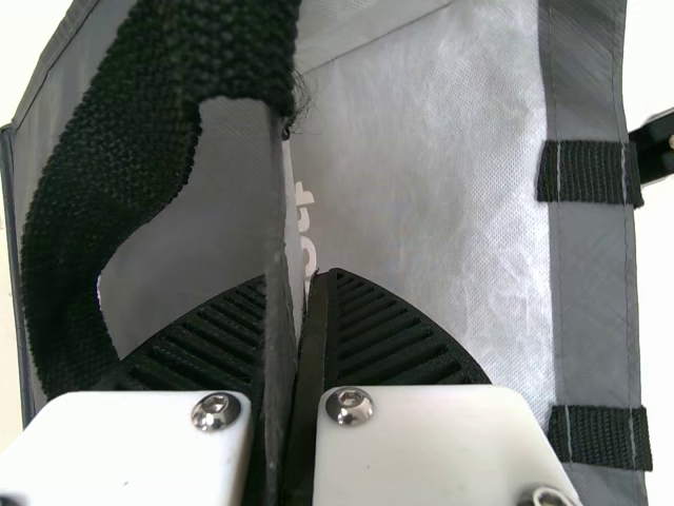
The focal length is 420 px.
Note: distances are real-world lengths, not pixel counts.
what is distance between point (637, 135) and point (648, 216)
About 56 millimeters
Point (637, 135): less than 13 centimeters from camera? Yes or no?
No
